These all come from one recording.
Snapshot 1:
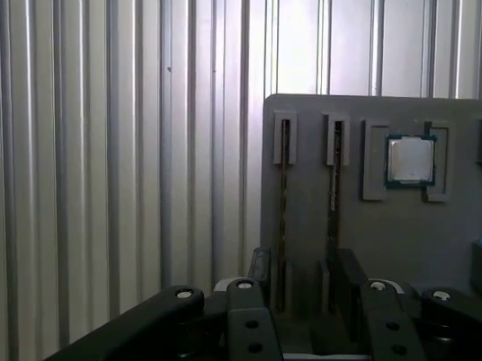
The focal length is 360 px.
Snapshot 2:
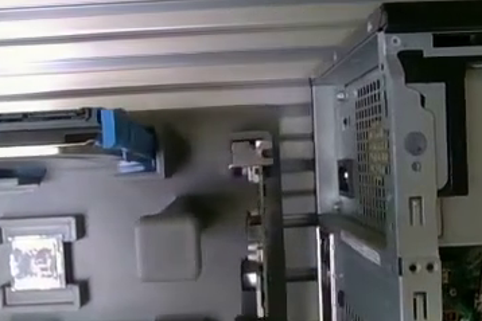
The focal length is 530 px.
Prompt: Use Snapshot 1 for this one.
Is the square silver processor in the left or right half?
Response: right

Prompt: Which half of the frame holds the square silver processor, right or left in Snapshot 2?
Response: left

